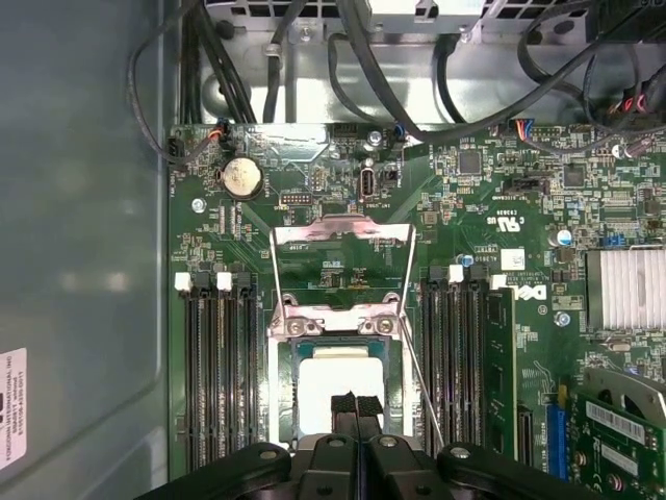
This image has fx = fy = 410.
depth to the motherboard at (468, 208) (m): 0.226
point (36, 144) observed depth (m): 0.124
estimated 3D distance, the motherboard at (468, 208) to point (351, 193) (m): 0.065
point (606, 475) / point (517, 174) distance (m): 0.152
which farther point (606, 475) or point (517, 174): point (517, 174)
